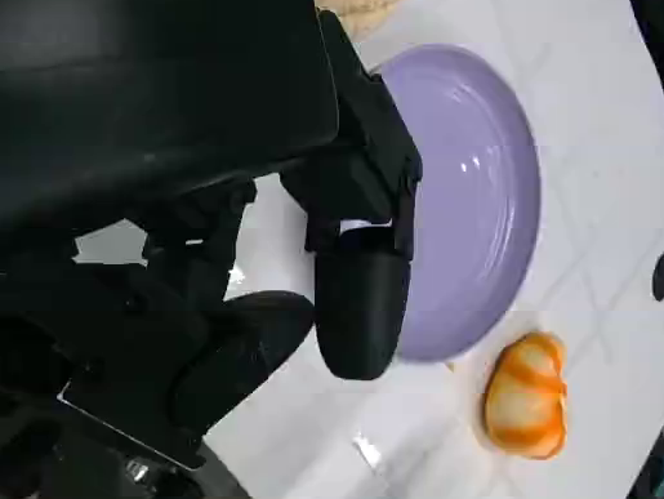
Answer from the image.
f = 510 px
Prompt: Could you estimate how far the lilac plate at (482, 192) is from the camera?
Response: Along the camera's viewing axis, the lilac plate at (482, 192) is 14.0 inches out.

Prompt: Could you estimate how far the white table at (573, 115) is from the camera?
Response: Along the camera's viewing axis, the white table at (573, 115) is 16.6 inches out.

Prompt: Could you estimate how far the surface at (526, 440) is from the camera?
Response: Along the camera's viewing axis, the surface at (526, 440) is 14.5 inches out.

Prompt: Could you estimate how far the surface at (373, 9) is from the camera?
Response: Along the camera's viewing axis, the surface at (373, 9) is 9.7 inches out.

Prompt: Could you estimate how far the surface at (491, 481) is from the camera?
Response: Along the camera's viewing axis, the surface at (491, 481) is 16.1 inches out.

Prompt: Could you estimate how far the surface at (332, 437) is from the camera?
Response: Along the camera's viewing axis, the surface at (332, 437) is 12.2 inches out.

